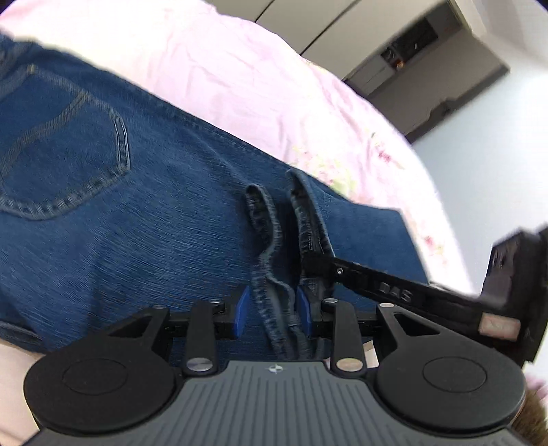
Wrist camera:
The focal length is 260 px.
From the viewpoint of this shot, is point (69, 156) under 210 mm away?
Yep.
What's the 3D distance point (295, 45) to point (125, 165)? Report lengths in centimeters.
About 195 cm.
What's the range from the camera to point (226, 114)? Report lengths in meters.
About 0.31 m.
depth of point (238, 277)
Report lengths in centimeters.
About 20 cm.
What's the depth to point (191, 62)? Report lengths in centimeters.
About 31 cm.
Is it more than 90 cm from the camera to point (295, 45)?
Yep.
